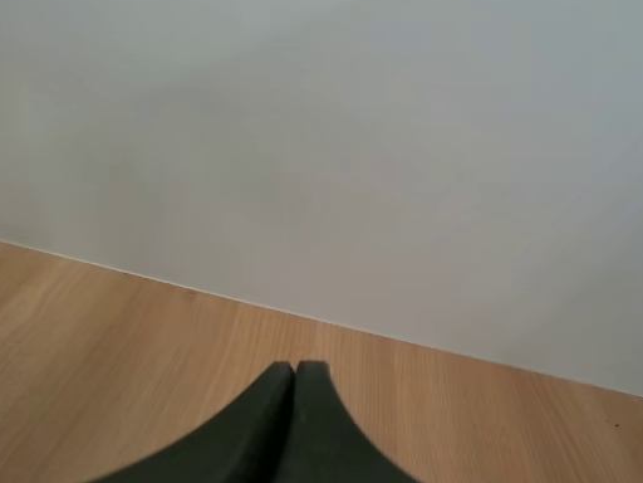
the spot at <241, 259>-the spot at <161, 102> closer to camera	spot at <161, 102>
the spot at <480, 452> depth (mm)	409
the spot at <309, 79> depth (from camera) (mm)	387
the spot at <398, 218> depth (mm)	441
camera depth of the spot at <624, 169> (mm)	394
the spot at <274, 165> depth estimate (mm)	428
